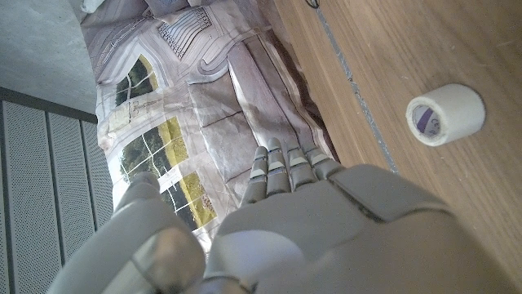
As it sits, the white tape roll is 26 millimeters tall.
